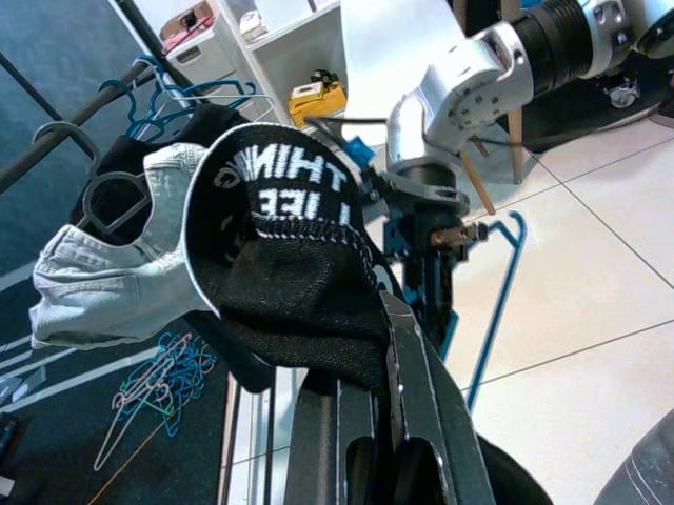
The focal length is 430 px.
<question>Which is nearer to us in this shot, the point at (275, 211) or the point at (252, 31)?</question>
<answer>the point at (275, 211)</answer>
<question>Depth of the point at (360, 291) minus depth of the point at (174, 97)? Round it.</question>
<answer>roughly -31in</answer>
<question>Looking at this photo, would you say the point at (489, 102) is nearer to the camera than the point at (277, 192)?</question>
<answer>no</answer>
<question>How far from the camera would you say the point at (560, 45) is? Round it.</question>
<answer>roughly 11in</answer>
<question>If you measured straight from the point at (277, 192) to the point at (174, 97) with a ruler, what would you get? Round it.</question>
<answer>roughly 35in</answer>
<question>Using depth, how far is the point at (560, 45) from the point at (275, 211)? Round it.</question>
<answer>roughly 11in</answer>
